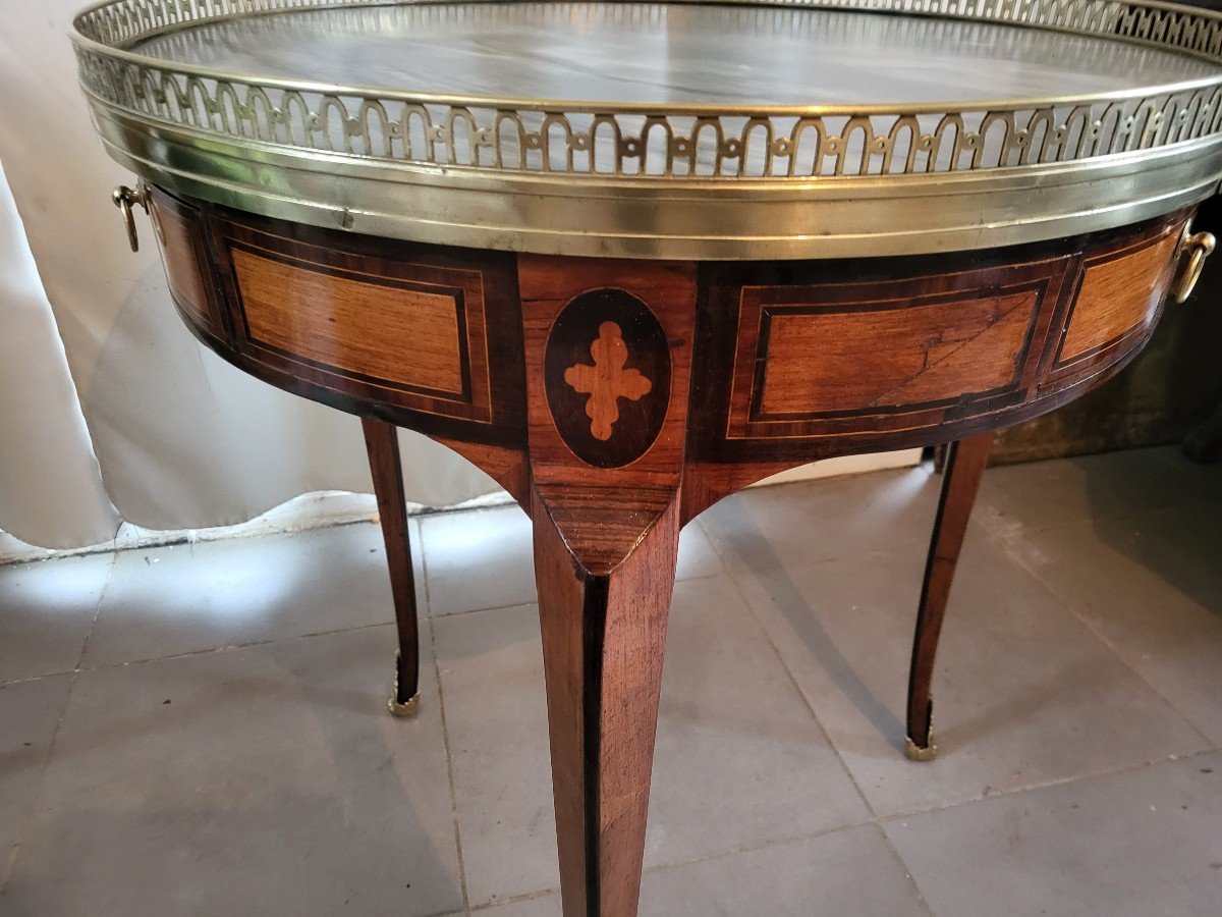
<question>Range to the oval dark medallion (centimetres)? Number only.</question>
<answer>65.1</answer>
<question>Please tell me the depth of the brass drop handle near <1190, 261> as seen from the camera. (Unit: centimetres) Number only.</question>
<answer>76.5</answer>
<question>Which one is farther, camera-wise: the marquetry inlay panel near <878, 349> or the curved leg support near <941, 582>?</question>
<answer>curved leg support</answer>
